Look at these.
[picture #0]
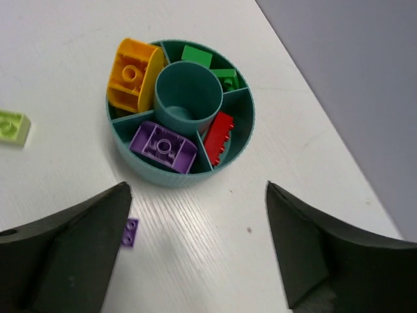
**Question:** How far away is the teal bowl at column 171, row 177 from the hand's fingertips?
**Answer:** approximately 9.7 cm

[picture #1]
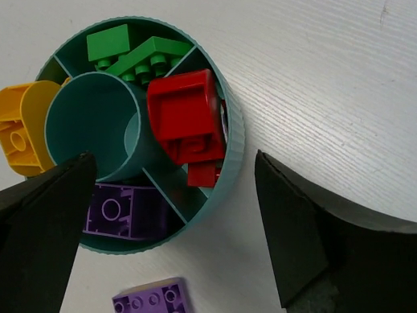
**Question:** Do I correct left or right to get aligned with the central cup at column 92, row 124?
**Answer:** left

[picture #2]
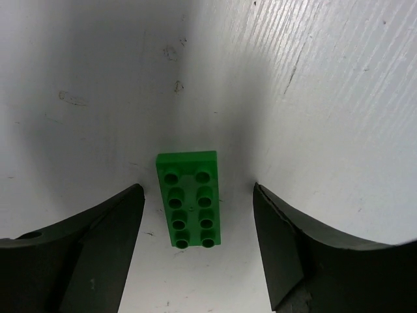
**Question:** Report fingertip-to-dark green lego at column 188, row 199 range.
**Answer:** approximately 1.0 cm

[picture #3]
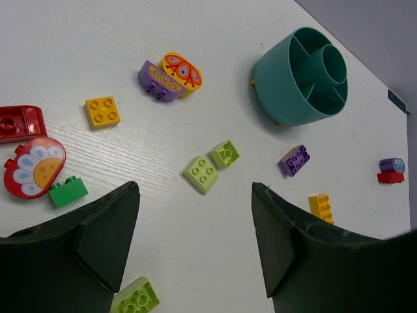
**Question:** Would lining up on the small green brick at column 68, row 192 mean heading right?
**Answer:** no

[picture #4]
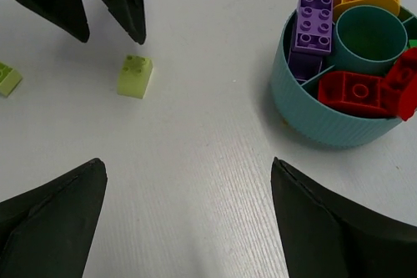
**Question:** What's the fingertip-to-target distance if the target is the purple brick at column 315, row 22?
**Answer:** approximately 22.0 cm

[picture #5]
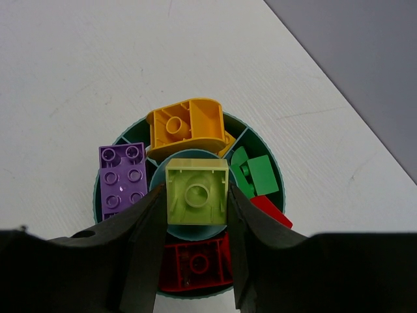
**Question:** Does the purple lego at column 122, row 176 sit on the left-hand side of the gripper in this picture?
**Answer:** yes

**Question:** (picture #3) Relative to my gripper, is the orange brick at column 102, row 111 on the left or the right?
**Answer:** left

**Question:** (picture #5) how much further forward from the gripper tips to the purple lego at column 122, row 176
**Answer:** approximately 2.1 cm

